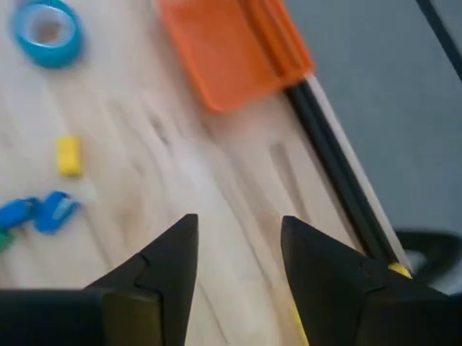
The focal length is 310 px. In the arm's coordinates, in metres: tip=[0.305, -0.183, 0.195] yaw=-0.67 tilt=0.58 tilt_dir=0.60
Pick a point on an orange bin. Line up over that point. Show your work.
Orange bin: at (243, 53)
Where the gripper would land: (182, 232)
Gap right in the picture: about 0.065 m
Gap up in the picture: about 0.197 m
Picture right, in the arm's axes = (cos(yaw), sin(yaw)) = (cos(-0.67), sin(-0.67)) = (0.784, -0.621)
Picture up, in the arm's axes = (-sin(yaw), cos(yaw)) = (0.621, 0.784)
Move = gap right * picture right + gap up * picture up = 0.065 * (0.784, -0.621) + 0.197 * (0.621, 0.784) = (0.173, 0.114) m
Goal = tip + move = (0.305, -0.183) + (0.173, 0.114) = (0.478, -0.069) m
Length of the move = sqrt(0.173^2 + 0.114^2) = 0.207 m
Lined up before the move (within 0.02 m)? 0.207 >= 0.02, so no
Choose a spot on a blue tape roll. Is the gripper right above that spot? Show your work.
Blue tape roll: at (47, 28)
Where the gripper would land: (182, 232)
Gap right in the picture: about -0.141 m
Gap up in the picture: about 0.204 m
Picture right, in the arm's axes = (cos(yaw), sin(yaw)) = (cos(-0.67), sin(-0.67)) = (0.784, -0.621)
Picture up, in the arm's axes = (-sin(yaw), cos(yaw)) = (0.621, 0.784)
Move = gap right * picture right + gap up * picture up = -0.141 * (0.784, -0.621) + 0.204 * (0.621, 0.784) = (0.016, 0.247) m
Goal = tip + move = (0.305, -0.183) + (0.016, 0.247) = (0.321, 0.064) m
Length of the move = sqrt(0.016^2 + 0.247^2) = 0.248 m
Lined up (within 0.02 m)? 0.248 >= 0.02, so no
